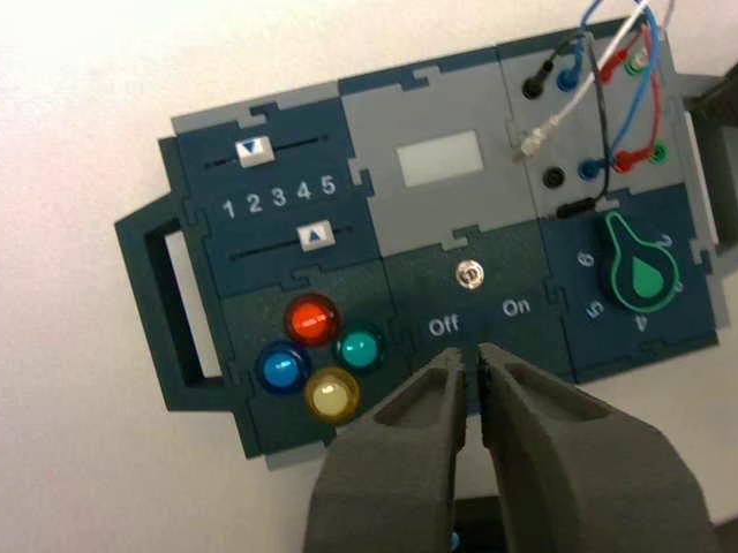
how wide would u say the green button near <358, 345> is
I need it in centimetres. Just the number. 2.3
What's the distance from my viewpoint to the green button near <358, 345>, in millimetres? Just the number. 293
